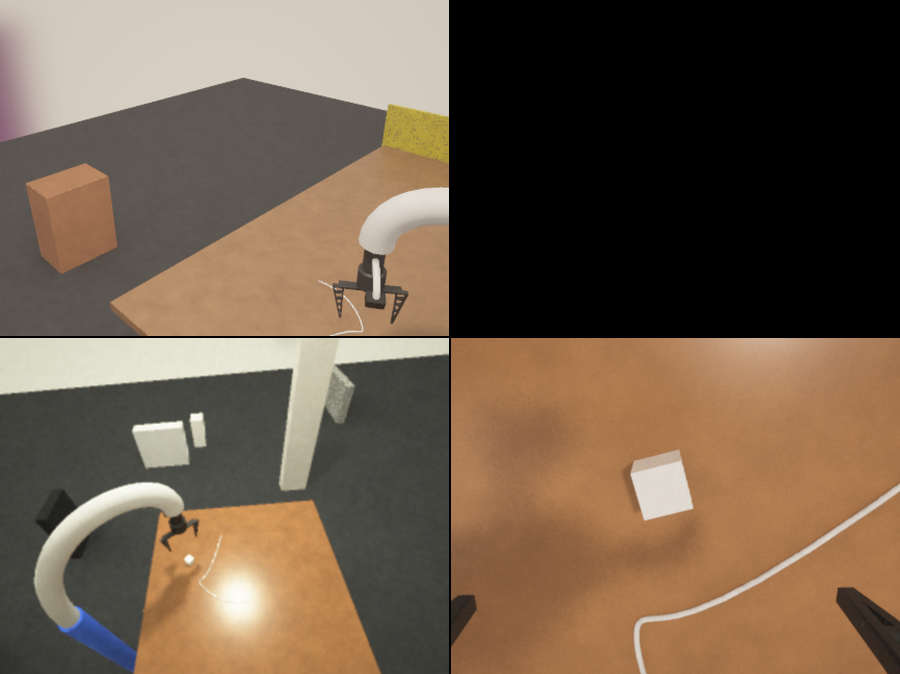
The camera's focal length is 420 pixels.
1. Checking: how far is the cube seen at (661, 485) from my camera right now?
229 millimeters
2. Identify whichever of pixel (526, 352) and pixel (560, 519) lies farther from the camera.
pixel (560, 519)
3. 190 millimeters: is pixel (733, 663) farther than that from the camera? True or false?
true
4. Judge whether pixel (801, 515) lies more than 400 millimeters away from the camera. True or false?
false
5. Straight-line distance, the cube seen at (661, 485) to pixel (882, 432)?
137 millimeters
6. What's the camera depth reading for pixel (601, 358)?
232 millimeters
